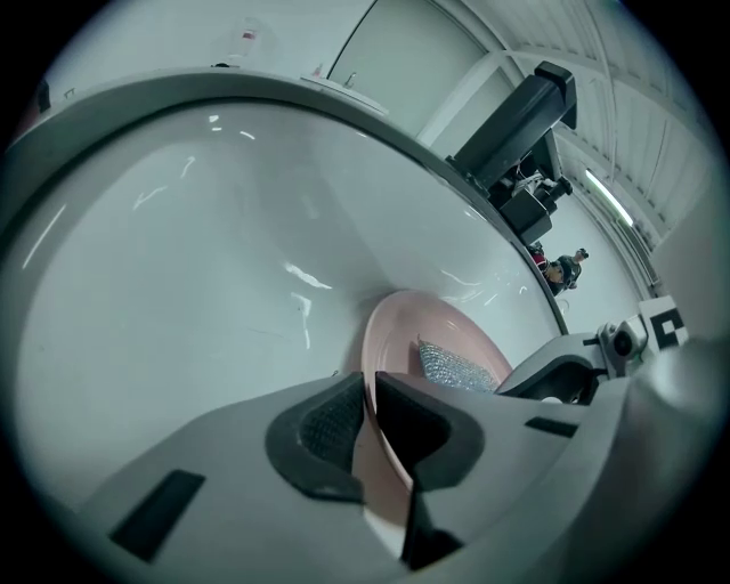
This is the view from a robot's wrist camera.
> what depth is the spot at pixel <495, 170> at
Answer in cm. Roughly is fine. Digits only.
13
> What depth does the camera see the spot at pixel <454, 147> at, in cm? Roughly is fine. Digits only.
218
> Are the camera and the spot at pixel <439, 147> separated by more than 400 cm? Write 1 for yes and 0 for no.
0
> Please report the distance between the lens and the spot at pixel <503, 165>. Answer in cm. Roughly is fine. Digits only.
12
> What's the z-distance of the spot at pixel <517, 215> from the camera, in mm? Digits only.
223
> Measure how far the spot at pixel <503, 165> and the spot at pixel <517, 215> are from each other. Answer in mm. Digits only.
152
